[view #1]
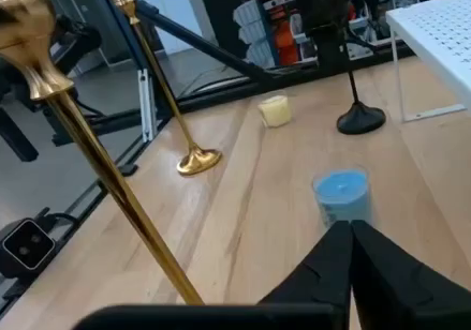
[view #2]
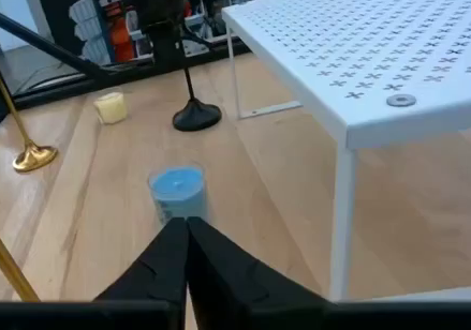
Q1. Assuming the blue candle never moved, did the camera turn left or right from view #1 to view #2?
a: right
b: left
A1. a

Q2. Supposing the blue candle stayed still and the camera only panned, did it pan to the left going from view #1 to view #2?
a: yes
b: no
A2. b

